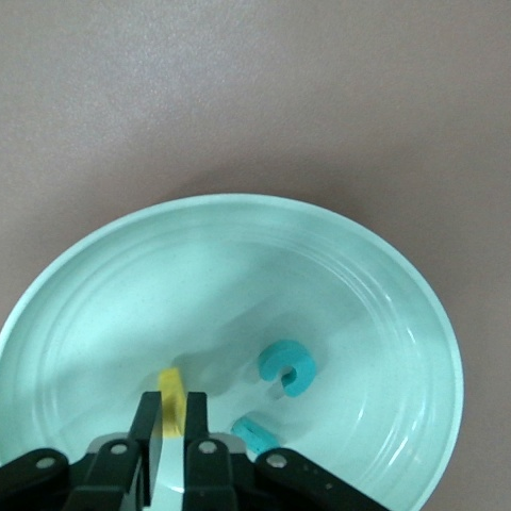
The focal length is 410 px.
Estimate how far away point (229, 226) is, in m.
0.163
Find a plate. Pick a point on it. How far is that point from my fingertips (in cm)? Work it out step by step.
Where the fingertips would meet: pixel (173, 416), depth ≈ 16.4 cm
Plate: pixel (192, 282), depth ≈ 17.5 cm
Ahead = object depth − fingertip depth = 17.5 − 16.4 = 1.1 cm
Right of the fingertips ≈ 0.7 cm
Down from the fingertips ≈ -5.3 cm
Straight-line distance = √(ahead² + right² + down²) = √(1.1² + 0.7² + (-5.3)²) = 5.5 cm
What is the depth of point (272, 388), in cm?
18.9
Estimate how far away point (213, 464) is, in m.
0.109
